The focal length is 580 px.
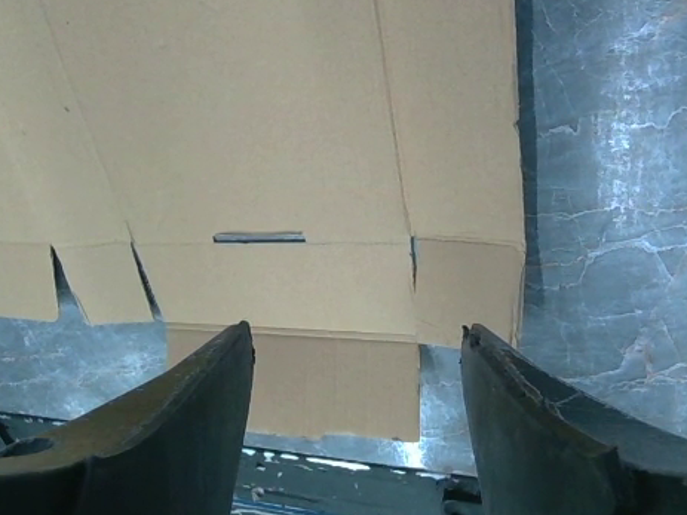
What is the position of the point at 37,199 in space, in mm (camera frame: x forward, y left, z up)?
(379, 197, 37)

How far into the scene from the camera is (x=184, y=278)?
1.211ft

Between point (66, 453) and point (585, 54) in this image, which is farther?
point (585, 54)

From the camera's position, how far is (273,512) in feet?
1.503

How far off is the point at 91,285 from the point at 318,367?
17.0 centimetres

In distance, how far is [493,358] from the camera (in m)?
0.116

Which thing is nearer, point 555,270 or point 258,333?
point 555,270

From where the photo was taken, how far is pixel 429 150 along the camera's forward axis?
276mm

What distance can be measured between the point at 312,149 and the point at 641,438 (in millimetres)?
241

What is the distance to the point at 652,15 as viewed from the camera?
22.0cm

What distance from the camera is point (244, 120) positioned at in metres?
0.301

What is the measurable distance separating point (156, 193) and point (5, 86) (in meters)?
0.107

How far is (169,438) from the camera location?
85 millimetres

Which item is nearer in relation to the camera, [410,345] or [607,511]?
[607,511]

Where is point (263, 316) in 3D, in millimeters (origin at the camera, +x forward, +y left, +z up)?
(364, 50, -37)

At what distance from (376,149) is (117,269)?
20.2 centimetres

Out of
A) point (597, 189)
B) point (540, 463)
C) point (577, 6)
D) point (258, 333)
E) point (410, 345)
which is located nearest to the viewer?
point (540, 463)

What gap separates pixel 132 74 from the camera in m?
0.310

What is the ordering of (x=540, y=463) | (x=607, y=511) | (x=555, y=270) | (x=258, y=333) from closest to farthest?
(x=607, y=511)
(x=540, y=463)
(x=555, y=270)
(x=258, y=333)

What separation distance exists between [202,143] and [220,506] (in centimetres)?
23.7

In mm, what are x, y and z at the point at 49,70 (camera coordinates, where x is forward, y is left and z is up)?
(327, 163, 103)

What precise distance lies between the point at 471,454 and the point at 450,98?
22.5 cm

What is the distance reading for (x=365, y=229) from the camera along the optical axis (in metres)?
0.309
